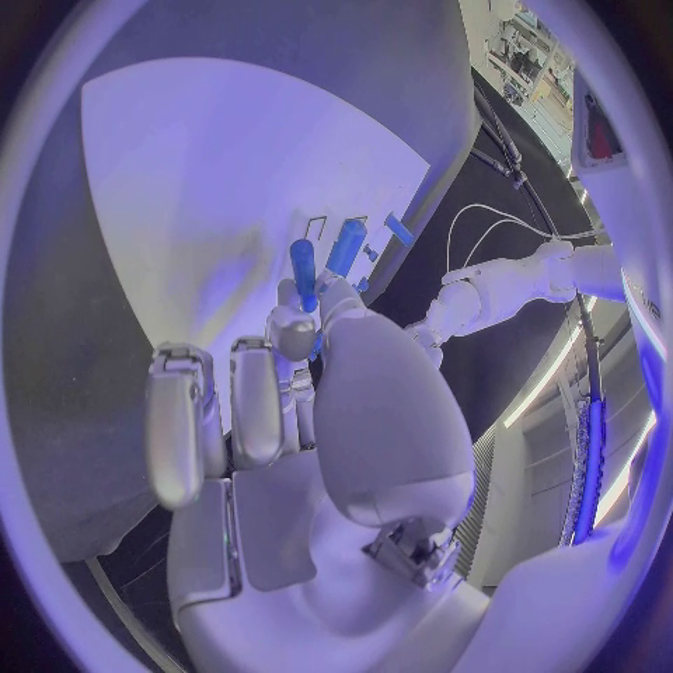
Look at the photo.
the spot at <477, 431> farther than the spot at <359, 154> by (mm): 798
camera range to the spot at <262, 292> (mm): 148
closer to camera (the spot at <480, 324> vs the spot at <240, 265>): spot at <240, 265>
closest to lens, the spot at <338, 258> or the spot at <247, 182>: spot at <247, 182>
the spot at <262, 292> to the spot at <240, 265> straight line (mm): 38
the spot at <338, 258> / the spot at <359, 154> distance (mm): 73
